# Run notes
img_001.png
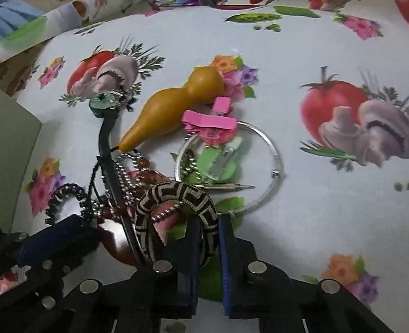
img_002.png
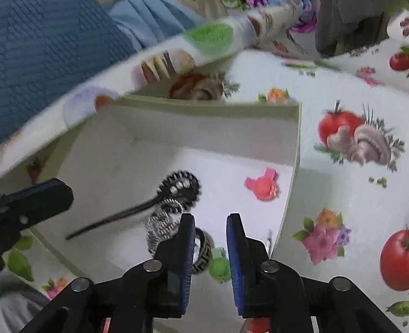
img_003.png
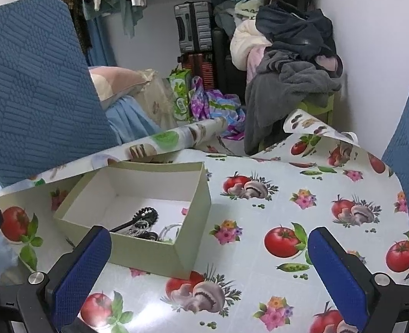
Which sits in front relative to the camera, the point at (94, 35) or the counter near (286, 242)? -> The counter near (286, 242).
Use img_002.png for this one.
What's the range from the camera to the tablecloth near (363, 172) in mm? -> Close to 222 millimeters.
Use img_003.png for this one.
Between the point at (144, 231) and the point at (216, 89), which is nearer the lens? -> That would be the point at (144, 231).
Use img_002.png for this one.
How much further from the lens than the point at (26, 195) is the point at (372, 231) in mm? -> Approximately 88 millimeters.
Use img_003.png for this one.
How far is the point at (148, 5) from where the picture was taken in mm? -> The camera is 1925 millimeters from the point at (148, 5).
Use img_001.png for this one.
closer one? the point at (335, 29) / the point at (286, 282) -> That's the point at (286, 282).
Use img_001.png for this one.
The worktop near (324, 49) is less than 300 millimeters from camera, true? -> yep
